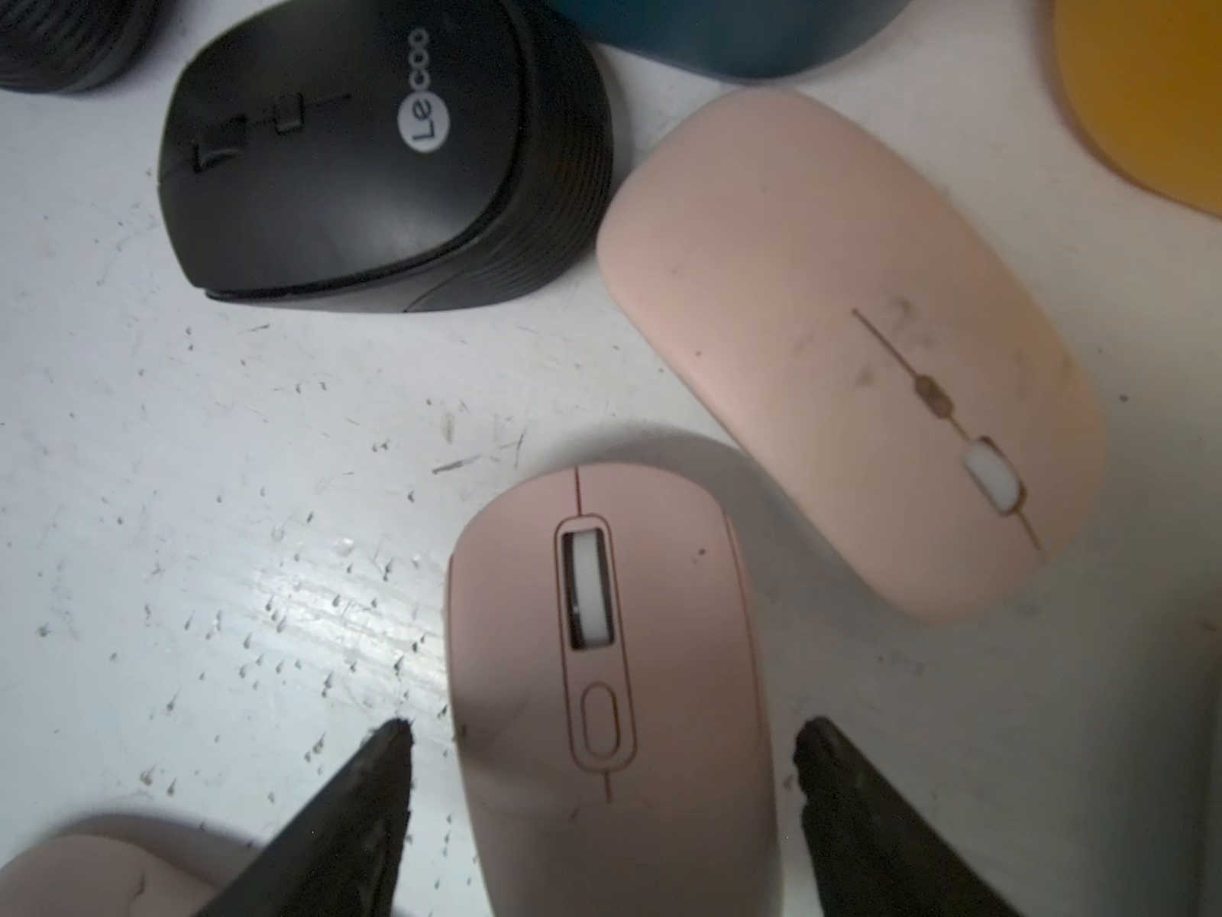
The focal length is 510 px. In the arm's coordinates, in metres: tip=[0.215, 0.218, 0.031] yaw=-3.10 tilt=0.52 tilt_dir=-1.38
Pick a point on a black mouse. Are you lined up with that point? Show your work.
Black mouse: pixel (384, 157)
Where the gripper would land: (610, 746)
Gap right in the image ≈ -0.040 m
Gap up in the image ≈ 0.100 m
Image right, in the arm's axes = (cos(yaw), sin(yaw)) = (cos(-3.10), sin(-3.10)) = (-0.999, -0.042)
Image up, in the arm's axes = (-sin(yaw), cos(yaw)) = (0.042, -0.999)
Move = gap right × image right + gap up × image up = -0.040 × (-0.999, -0.042) + 0.100 × (0.042, -0.999) = (0.044, -0.098) m
Target = tip + move = (0.215, 0.218) + (0.044, -0.098) = (0.259, 0.120) m
Length of the move = √(0.044² + (-0.098)²) = 0.107 m
Lined up (within 0.02 m)? 0.107 ≥ 0.02, so no
